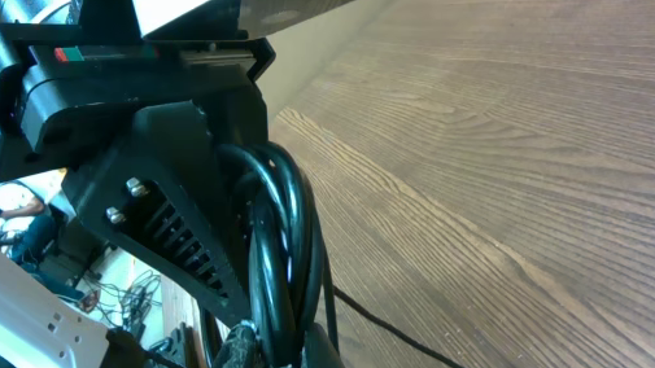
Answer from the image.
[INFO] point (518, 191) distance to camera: 43 cm.
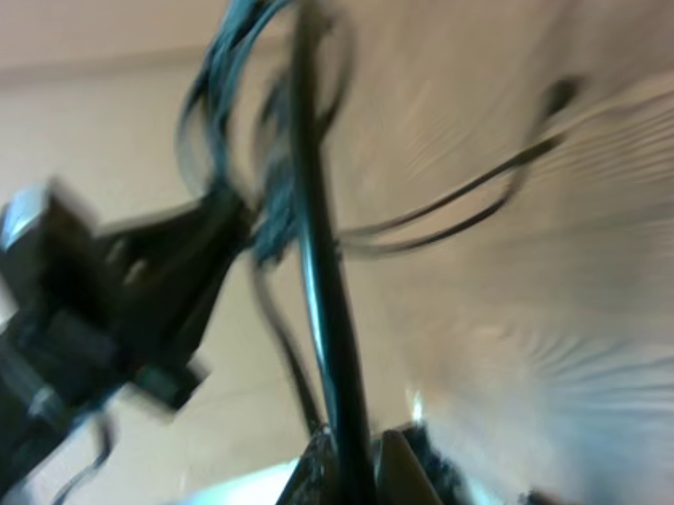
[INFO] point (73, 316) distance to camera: 22 cm.
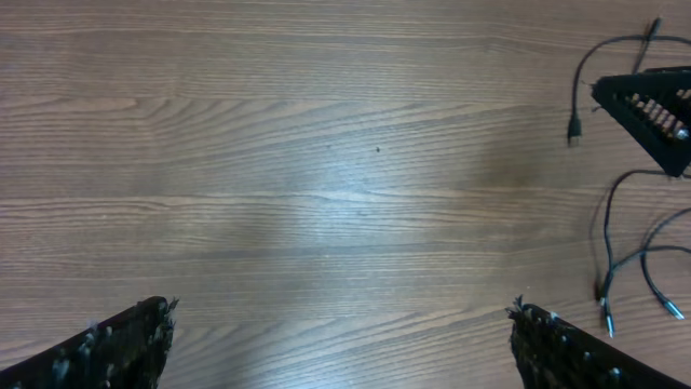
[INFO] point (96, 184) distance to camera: 42 cm.
